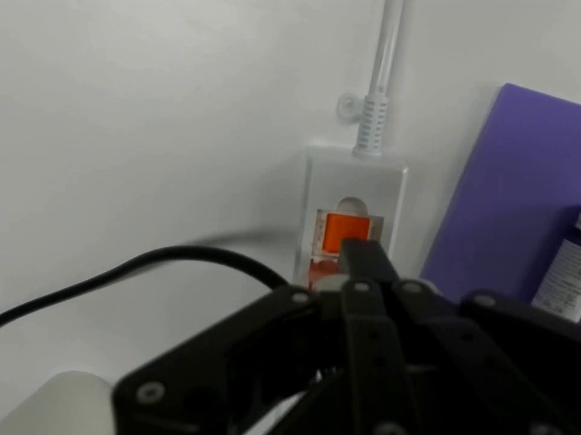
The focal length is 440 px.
depth to the white plastic power strip at (x=334, y=176) (millimeters): 217
camera depth of the spot at pixel (x=470, y=270) (millimeters): 265
camera range to the spot at pixel (x=219, y=130) (millimeters): 249
lens-to-spot at pixel (x=380, y=338) distance (millimeters): 97
further back: the spot at pixel (x=437, y=328) or the spot at pixel (x=420, y=49): spot at pixel (x=420, y=49)
